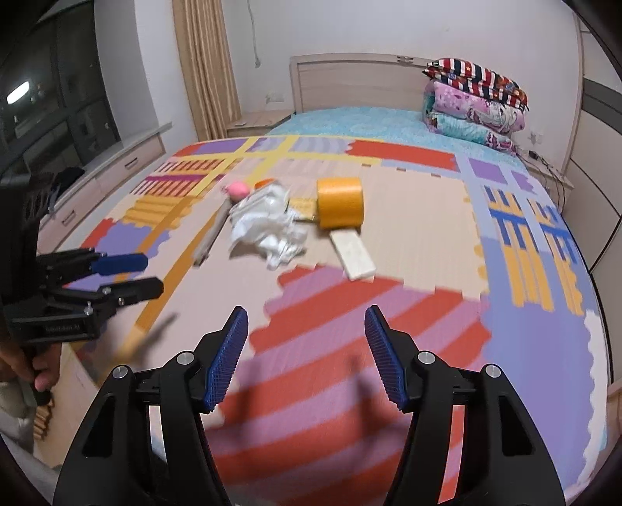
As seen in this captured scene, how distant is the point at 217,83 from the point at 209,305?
2.01 metres

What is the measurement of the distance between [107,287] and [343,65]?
1963mm

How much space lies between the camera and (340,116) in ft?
4.68

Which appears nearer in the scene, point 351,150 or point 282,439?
point 282,439

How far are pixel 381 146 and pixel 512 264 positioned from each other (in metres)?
0.28

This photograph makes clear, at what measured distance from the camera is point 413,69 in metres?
1.22

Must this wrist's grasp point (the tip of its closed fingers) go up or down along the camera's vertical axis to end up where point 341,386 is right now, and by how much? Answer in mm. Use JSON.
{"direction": "down", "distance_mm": 50}

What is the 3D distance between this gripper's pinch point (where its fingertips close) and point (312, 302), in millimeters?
57

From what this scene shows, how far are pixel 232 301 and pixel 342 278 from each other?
0.10m

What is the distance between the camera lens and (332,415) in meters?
0.13

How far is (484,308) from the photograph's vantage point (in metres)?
0.16

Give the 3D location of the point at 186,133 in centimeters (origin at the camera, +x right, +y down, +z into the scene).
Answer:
(-95.1, -92.6, 148.9)

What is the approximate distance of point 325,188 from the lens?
0.682 feet

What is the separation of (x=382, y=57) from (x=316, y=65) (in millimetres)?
522

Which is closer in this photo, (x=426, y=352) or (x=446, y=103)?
(x=426, y=352)

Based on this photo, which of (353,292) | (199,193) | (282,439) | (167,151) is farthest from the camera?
(167,151)

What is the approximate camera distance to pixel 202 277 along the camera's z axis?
21.6 cm

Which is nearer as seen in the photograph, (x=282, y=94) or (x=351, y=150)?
(x=351, y=150)

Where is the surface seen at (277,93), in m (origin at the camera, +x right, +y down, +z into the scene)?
(-0.287, -1.418, 1.754)

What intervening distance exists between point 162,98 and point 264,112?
985 millimetres

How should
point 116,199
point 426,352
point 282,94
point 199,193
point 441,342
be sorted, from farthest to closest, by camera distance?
1. point 282,94
2. point 116,199
3. point 199,193
4. point 441,342
5. point 426,352

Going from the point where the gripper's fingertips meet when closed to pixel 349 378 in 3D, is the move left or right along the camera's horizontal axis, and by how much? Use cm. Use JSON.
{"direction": "right", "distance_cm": 2.5}

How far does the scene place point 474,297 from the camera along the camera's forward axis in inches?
6.49

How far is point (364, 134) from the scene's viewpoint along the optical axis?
3.699 feet

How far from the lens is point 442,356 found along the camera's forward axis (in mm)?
140

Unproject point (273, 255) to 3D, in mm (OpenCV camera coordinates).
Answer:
(-33, 1, 213)

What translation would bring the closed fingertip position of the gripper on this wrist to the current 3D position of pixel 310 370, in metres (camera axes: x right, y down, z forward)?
(-0.001, 0.042, 0.020)
